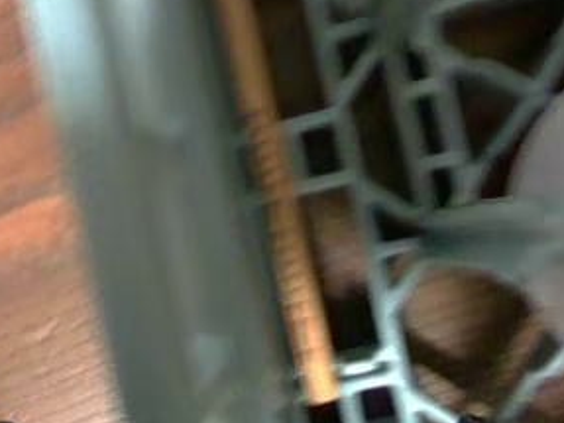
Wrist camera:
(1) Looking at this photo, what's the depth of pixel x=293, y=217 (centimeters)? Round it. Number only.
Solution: 16
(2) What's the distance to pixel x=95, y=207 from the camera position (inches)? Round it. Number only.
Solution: 3
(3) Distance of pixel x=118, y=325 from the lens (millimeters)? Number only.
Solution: 79
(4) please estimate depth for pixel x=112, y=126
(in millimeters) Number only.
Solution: 77
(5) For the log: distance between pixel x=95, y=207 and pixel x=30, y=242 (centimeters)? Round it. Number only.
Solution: 12
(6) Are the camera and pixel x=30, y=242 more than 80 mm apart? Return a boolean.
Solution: True
